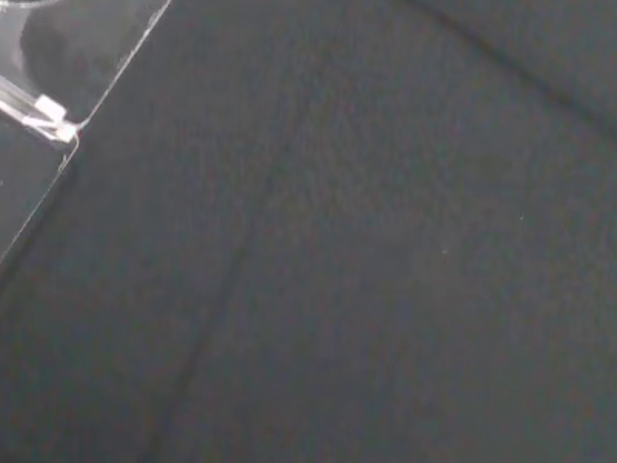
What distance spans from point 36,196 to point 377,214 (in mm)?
171

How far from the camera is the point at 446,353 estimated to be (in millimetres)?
472

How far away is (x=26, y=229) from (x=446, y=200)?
22.0cm

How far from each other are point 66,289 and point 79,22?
192 mm

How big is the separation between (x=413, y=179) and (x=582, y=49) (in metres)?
0.163

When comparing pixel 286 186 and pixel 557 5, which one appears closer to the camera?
pixel 286 186

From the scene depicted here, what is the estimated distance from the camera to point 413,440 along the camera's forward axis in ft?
1.475

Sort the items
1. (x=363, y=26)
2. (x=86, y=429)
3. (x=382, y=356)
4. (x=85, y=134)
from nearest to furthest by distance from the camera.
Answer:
(x=86, y=429) < (x=85, y=134) < (x=382, y=356) < (x=363, y=26)

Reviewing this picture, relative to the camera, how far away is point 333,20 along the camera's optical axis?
49.7 centimetres

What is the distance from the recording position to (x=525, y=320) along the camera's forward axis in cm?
50.0

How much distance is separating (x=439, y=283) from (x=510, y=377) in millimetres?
59

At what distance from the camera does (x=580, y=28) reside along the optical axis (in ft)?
1.908

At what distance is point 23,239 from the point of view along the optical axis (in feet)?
1.281

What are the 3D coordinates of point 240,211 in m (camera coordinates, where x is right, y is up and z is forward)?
(-0.032, 0.009, 0.441)

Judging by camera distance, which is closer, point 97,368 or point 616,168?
point 97,368

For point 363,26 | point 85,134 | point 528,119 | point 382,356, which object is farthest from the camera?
point 528,119

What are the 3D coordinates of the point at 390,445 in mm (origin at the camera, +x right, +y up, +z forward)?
(38, -100, 443)

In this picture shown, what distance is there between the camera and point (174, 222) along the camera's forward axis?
42.4cm

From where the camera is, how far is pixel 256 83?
46.4 cm

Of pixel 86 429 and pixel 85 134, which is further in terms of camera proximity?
pixel 85 134

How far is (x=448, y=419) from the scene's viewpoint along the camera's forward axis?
0.462m

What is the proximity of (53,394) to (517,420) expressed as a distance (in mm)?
233

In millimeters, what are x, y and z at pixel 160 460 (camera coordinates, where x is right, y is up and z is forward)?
(-61, -95, 392)
